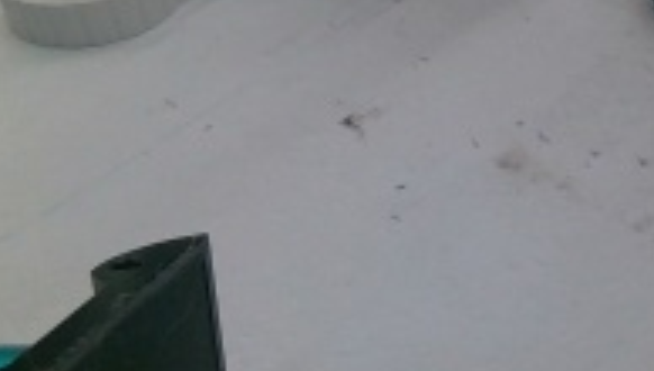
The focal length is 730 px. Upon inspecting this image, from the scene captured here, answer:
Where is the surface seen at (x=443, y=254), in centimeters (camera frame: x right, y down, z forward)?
(3.0, 1.8, 18.5)

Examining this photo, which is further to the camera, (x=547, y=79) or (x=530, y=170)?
(x=547, y=79)

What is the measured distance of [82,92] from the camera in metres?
0.254

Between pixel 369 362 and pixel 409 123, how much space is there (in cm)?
8.8

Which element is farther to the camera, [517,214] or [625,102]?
[625,102]

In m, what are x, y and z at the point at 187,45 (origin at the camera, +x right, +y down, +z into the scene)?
(-0.045, -0.047, 0.269)

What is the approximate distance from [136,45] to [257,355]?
14.3cm

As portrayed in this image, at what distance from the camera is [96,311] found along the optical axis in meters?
0.084

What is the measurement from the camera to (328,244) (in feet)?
0.630

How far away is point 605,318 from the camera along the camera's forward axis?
6.42 inches

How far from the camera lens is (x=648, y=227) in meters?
0.183

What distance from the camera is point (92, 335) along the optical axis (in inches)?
3.07

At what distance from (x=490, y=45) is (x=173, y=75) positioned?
106 millimetres

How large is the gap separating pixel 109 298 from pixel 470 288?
0.106 meters

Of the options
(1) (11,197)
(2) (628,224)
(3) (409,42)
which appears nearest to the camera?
(2) (628,224)

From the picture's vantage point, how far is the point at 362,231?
19.4cm

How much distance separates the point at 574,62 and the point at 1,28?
0.199 metres

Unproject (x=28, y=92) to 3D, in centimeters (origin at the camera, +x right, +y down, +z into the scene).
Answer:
(-9.1, -2.8, 25.6)

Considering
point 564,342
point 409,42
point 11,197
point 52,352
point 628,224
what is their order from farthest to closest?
1. point 409,42
2. point 11,197
3. point 628,224
4. point 564,342
5. point 52,352

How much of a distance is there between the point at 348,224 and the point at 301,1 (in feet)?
0.391

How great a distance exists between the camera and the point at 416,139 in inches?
8.64

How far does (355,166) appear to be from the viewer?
0.214m

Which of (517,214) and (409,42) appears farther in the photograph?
(409,42)
